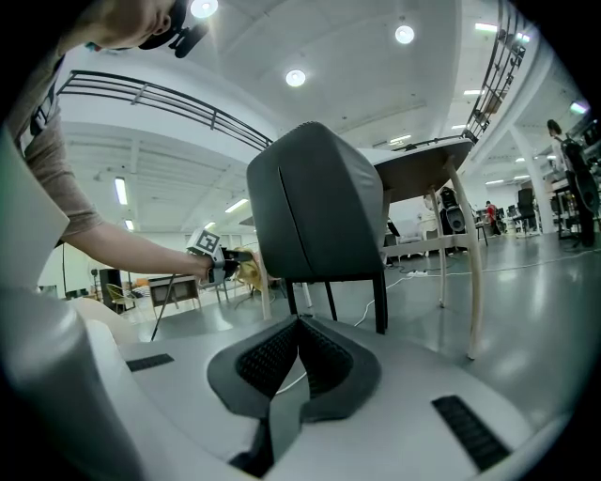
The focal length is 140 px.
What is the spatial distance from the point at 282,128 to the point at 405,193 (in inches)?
234.41

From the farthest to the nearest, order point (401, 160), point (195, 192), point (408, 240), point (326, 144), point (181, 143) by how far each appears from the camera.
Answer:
point (195, 192)
point (408, 240)
point (181, 143)
point (401, 160)
point (326, 144)

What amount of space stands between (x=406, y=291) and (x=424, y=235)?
225.7 cm

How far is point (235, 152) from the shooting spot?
7.361ft

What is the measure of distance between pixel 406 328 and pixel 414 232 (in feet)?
10.403

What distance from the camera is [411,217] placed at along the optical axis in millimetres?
2868

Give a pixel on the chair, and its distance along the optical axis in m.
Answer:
[315,211], 0.345 m

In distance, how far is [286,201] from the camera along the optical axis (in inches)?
14.90

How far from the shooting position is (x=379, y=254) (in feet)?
0.985

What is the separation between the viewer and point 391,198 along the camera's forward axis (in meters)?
0.741

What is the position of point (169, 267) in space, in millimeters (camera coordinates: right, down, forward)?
(-328, 58, 281)

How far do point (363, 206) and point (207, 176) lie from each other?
12.357 ft

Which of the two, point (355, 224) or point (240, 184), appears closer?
point (355, 224)

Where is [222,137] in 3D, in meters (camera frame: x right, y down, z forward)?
(-1.400, -1.918, 2.014)

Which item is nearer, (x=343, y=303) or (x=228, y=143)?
(x=343, y=303)

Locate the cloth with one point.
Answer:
[251, 271]

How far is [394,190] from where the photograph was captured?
1.990 ft

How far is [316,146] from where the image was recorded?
0.302 metres

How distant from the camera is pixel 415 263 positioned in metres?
2.057
